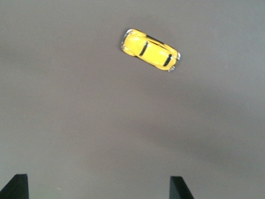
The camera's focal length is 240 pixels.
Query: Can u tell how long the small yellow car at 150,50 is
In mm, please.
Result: 111 mm
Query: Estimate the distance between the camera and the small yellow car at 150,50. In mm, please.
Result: 439 mm
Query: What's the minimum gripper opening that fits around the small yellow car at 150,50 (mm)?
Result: 44 mm
